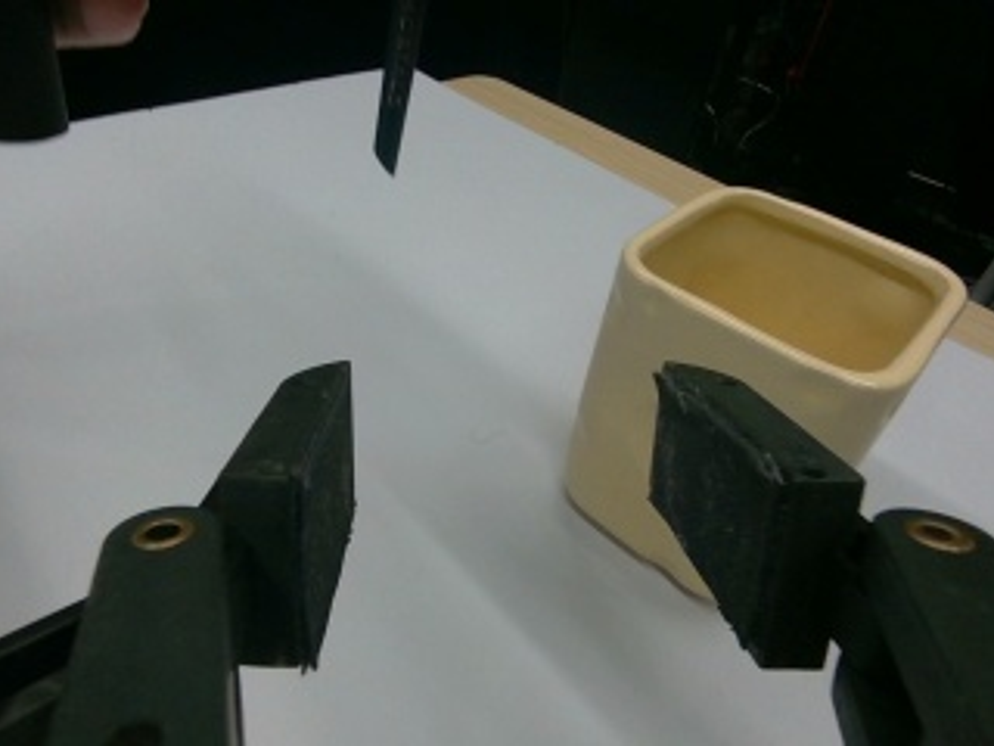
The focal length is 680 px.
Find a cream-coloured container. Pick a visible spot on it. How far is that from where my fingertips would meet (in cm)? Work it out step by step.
Where the fingertips would meet: at (499, 411), depth ≈ 11.2 cm
Cream-coloured container: at (765, 293), depth ≈ 23.9 cm
Ahead = object depth − fingertip depth = 23.9 − 11.2 = 12.7 cm
Right of the fingertips ≈ 10.5 cm
Down from the fingertips ≈ -3.4 cm
Distance = √(ahead² + right² + down²) = √(12.7² + 10.5² + (-3.4)²) = 16.8 cm
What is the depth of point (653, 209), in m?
0.448
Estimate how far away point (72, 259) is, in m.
0.363
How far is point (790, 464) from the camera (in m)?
0.071
